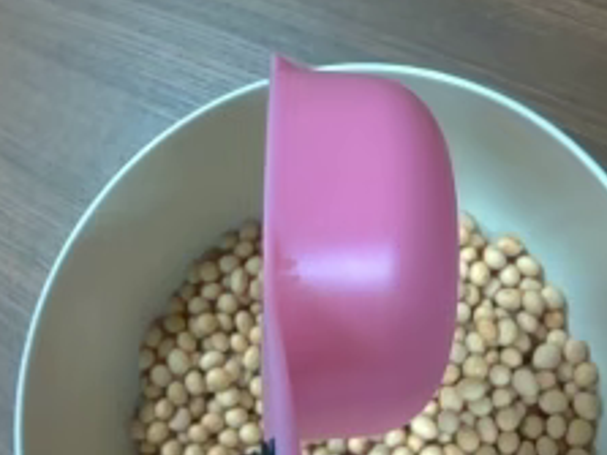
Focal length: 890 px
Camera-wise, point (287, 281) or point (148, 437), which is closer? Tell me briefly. Point (287, 281) is closest.
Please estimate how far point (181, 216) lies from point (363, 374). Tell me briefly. ~0.133 metres
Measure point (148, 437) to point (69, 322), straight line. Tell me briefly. roughly 0.041 metres
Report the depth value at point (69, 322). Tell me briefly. Estimated at 0.250 metres.
